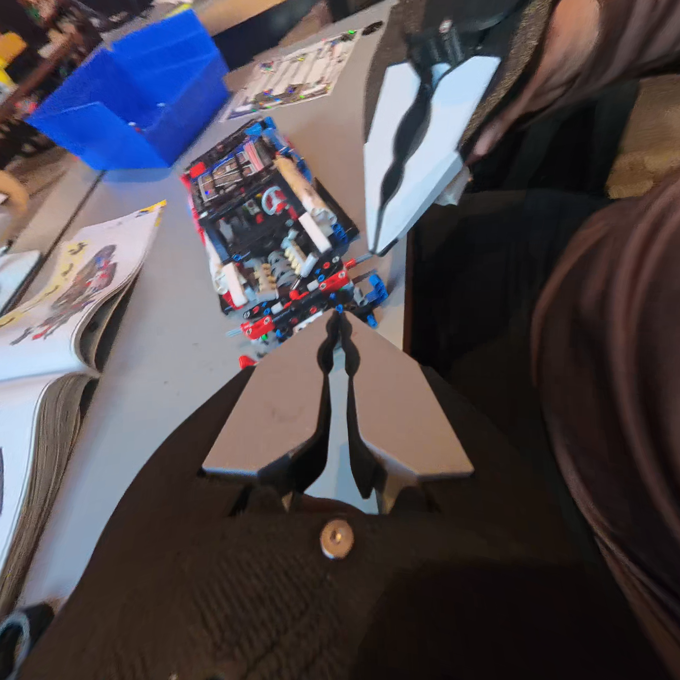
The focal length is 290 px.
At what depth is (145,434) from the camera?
24.1 cm

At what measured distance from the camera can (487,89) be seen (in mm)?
135

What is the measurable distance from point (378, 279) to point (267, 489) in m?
0.166

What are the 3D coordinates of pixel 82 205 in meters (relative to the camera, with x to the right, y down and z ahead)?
(-0.468, -0.244, 0.519)

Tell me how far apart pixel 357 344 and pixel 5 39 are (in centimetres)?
280.7

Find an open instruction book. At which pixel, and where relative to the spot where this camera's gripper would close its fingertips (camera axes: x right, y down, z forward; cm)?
(73, 276), offset (-37.6, -7.5, 25.1)

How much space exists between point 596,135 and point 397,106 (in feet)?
2.462

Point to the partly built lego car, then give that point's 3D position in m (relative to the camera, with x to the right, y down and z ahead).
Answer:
[265,228], at (-0.057, -0.086, 0.219)

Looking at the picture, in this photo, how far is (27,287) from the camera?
0.449 meters

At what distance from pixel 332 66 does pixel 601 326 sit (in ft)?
1.580

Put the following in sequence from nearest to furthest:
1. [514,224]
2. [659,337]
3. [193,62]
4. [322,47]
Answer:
[659,337] → [514,224] → [322,47] → [193,62]

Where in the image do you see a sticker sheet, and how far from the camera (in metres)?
(294, 77), 0.434 metres

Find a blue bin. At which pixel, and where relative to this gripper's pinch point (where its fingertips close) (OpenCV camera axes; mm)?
(129,110), offset (-440, -464, 443)

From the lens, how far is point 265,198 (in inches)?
8.90

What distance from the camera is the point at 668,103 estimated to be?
37.63 inches

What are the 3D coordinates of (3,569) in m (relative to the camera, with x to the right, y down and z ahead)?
(-0.248, 0.170, 0.211)

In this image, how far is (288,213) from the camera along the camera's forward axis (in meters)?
0.221

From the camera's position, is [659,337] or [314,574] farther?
[659,337]

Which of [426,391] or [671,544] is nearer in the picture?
[426,391]

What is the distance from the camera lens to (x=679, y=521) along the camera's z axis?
13.0 centimetres

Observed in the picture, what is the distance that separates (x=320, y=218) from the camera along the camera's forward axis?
0.222 meters
